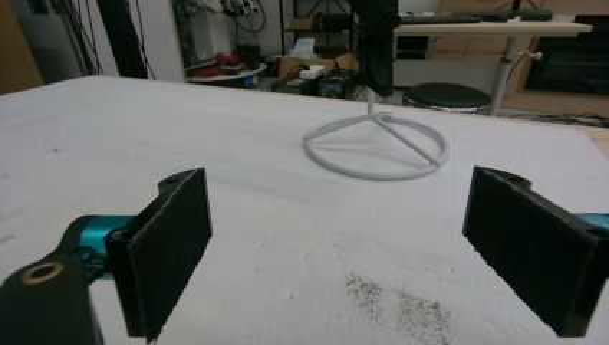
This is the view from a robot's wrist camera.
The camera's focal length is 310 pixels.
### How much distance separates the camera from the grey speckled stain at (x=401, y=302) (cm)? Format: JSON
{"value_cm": 15.3}

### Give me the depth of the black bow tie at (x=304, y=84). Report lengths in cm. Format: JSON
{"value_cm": null}

